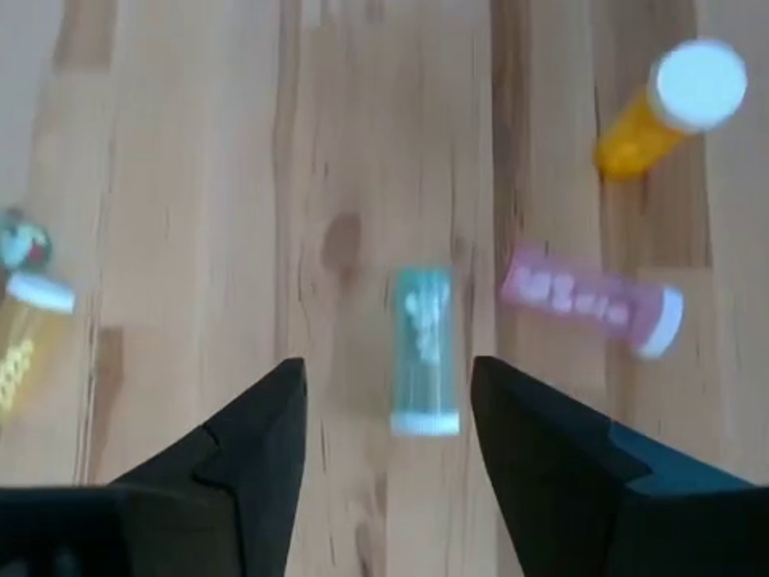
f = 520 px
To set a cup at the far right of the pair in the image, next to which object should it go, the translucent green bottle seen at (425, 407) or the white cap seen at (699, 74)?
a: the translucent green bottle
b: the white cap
b: the white cap
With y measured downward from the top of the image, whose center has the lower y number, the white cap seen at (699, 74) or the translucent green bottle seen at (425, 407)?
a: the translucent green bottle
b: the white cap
b: the white cap
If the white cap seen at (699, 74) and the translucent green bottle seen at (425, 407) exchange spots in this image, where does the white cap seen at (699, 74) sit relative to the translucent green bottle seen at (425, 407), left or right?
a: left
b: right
a: left
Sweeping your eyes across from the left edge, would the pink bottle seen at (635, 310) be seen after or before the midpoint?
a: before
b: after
b: after
